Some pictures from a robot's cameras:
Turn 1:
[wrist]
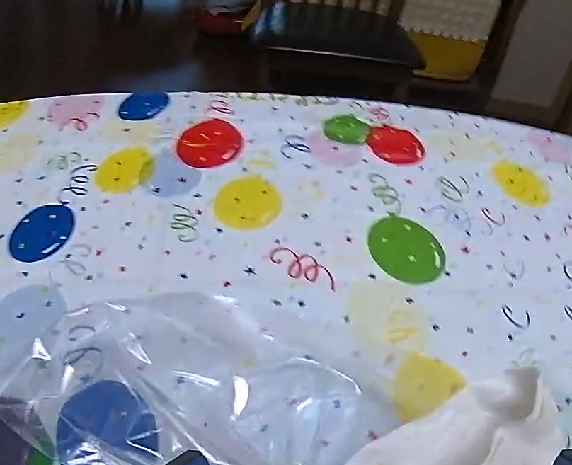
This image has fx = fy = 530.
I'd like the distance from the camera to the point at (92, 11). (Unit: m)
Approximately 2.51 m
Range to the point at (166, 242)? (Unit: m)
Approximately 0.27 m
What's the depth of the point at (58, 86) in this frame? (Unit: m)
Approximately 1.91 m
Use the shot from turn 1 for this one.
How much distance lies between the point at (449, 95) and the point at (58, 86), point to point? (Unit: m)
Approximately 1.49 m
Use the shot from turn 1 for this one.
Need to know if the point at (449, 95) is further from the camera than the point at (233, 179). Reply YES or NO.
YES
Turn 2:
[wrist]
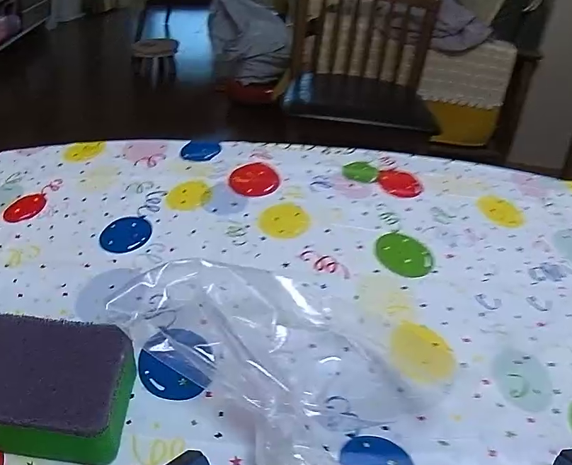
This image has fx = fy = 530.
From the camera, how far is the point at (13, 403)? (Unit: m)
Approximately 0.22 m
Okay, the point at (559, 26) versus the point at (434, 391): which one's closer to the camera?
The point at (434, 391)
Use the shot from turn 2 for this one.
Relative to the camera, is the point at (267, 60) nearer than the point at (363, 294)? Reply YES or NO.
NO
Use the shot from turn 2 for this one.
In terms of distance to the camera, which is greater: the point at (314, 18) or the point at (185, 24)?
The point at (185, 24)
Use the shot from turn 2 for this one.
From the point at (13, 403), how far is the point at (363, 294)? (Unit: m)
Approximately 0.22 m
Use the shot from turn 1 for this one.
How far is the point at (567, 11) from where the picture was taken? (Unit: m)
Approximately 1.69 m
